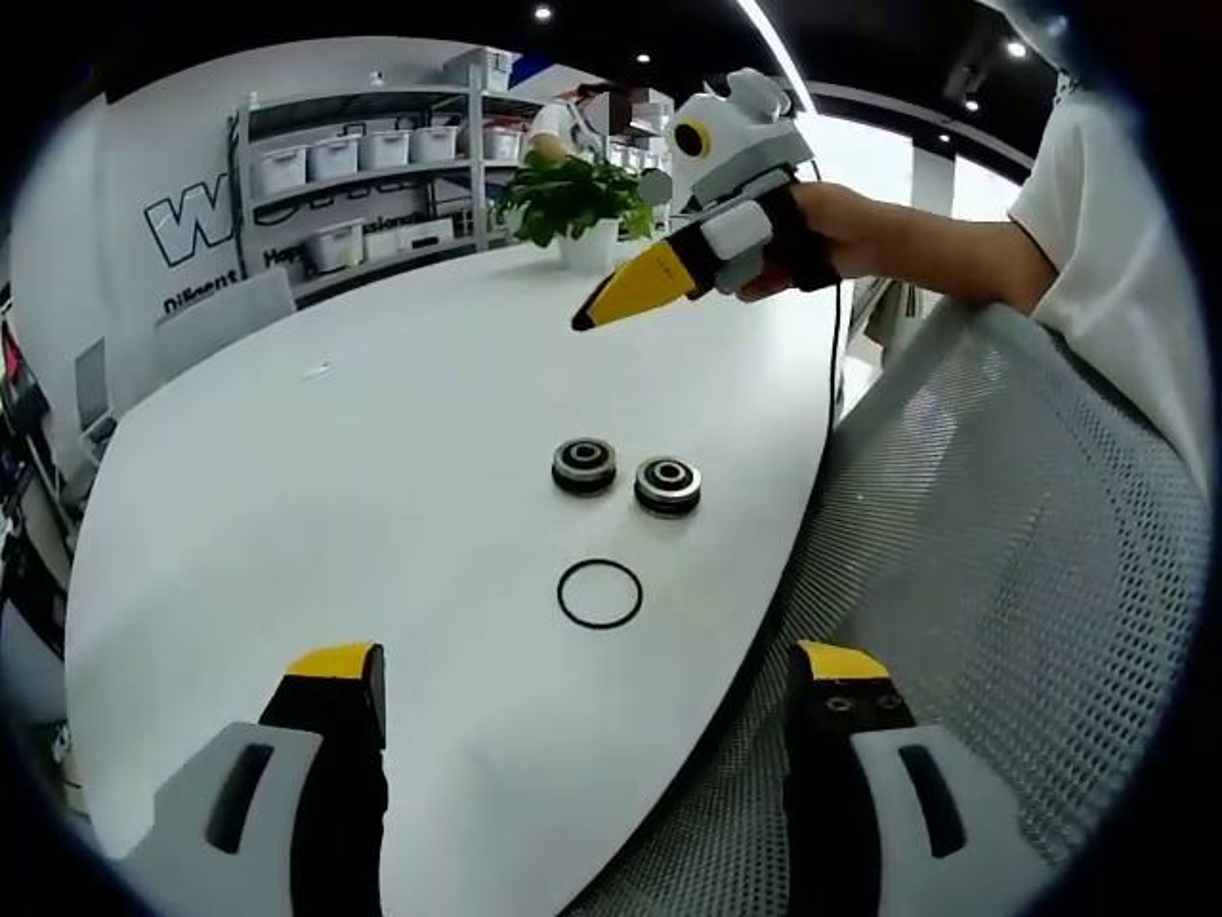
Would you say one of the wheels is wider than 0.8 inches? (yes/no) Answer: Yes.
